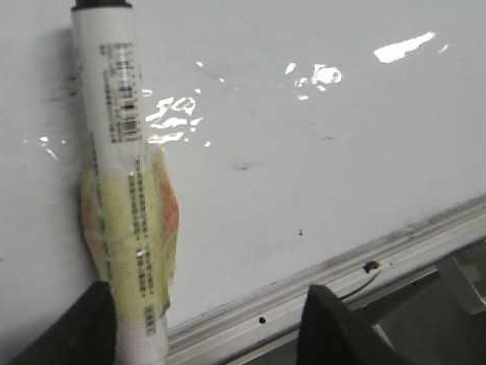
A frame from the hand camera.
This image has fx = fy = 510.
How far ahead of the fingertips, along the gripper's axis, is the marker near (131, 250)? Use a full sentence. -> For the fingertips to be even with the marker near (131, 250), the arm must advance 3.3 cm.
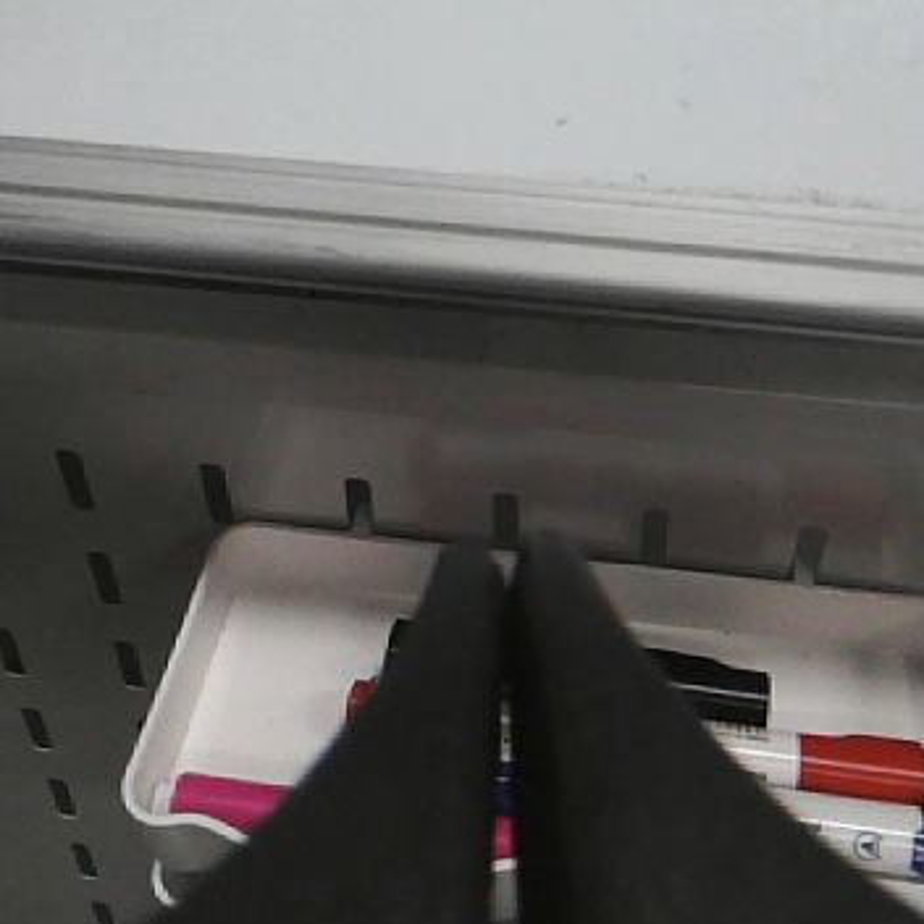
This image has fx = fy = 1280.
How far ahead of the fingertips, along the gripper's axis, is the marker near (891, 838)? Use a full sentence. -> For the fingertips to be even with the marker near (891, 838), the arm must advance 14.1 cm.
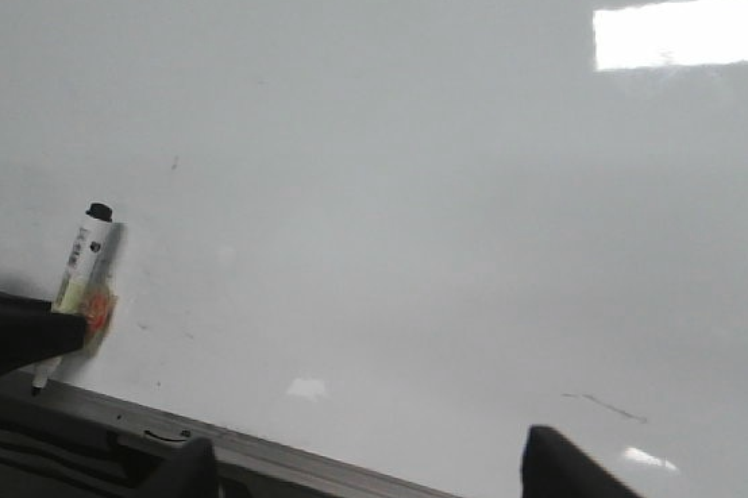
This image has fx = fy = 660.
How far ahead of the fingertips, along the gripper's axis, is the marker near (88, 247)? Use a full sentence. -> For the fingertips to be even with the marker near (88, 247), the arm must advance 30.7 cm.
